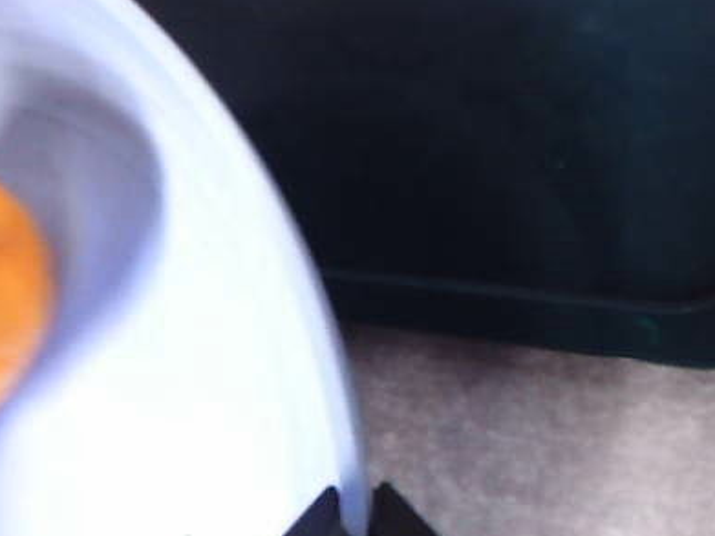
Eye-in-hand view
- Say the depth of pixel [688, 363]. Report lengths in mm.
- The depth is 148 mm.
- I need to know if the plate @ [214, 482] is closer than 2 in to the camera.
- no
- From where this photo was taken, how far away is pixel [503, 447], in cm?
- The depth is 17.0 cm.
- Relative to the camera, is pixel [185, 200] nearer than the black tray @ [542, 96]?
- yes
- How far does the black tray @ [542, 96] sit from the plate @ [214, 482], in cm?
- I get 9.5 cm.
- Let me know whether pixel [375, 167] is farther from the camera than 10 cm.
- yes
